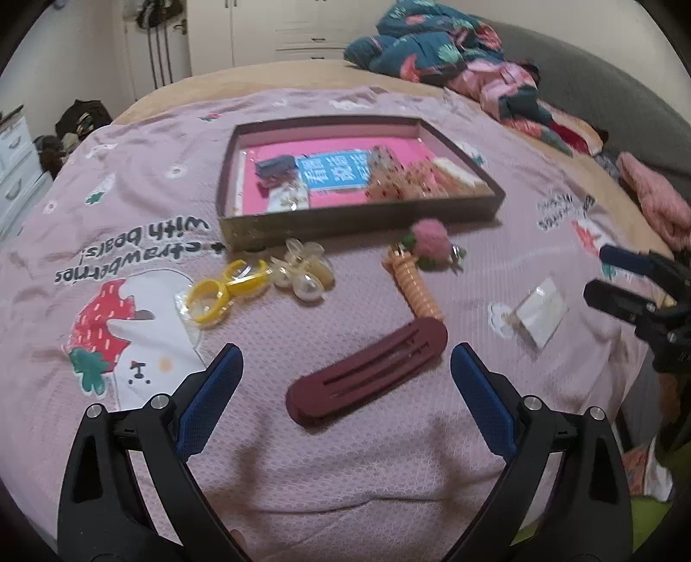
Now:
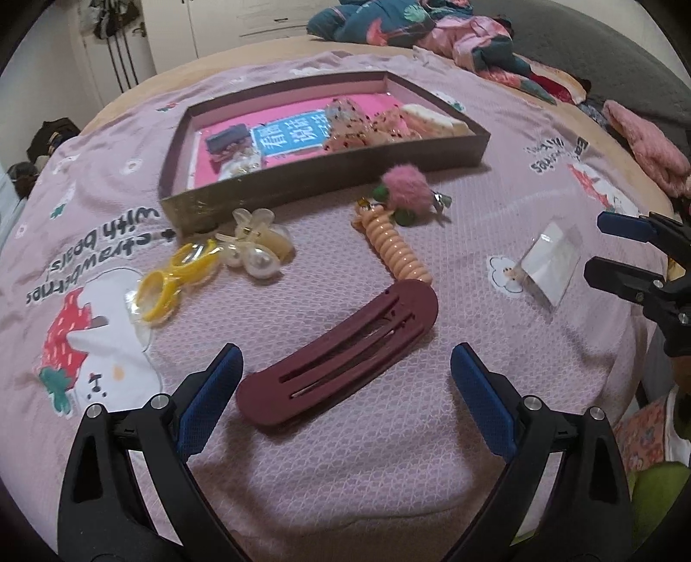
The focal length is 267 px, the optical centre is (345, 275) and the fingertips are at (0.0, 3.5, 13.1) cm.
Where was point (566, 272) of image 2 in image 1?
[554, 321]
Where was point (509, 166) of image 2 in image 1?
[519, 222]
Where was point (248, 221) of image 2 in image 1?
[300, 251]
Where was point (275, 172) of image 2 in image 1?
[323, 211]
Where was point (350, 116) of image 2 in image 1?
[388, 164]
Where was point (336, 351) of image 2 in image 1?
[365, 366]
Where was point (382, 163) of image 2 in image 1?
[412, 214]
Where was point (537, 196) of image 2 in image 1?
[540, 252]
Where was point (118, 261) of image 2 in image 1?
[165, 263]
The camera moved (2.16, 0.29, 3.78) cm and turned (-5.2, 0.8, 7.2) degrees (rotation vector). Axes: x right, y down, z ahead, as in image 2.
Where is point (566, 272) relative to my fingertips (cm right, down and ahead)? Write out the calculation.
Same point in image 1: (554, 321)
Lens distortion: too large to triangulate
Depth by eye ≈ 14.7 cm
Right of the camera ≈ 16.5 cm
Down from the camera ≈ -0.2 cm
From the fingertips = (right, down, depth) - fingertips = (16.5, -0.2, 14.7) - (0.0, 3.5, 13.1) = (16.5, -3.7, 1.6) cm
Between the fingers? no
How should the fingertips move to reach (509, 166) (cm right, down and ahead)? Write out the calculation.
Same point in image 1: (519, 222)
Lens distortion: too large to triangulate
Depth by eye ≈ 23.7 cm
Right of the camera ≈ 18.3 cm
Down from the camera ≈ -12.1 cm
From the fingertips = (right, down, depth) - fingertips = (18.3, -12.1, 23.7) - (0.0, 3.5, 13.1) = (18.3, -15.6, 10.6) cm
Between the fingers? no
